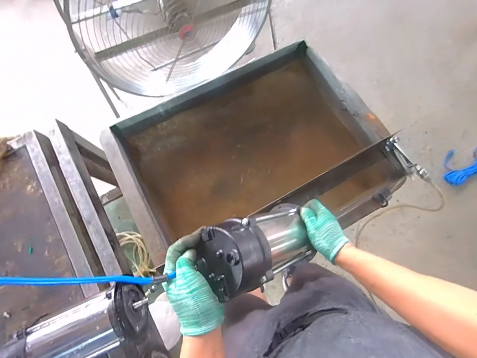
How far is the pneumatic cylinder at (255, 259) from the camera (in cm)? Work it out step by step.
Edges: (197, 270), (306, 228)
Actual size ≈ 22.6 cm
Size in the image = √((306 - 197)² + (270 - 228)²) = 117 px
Focal length ≈ 230 px
Depth = focal length × actual size / size in the image = 230 × 22.6 / 117 = 44.4 cm
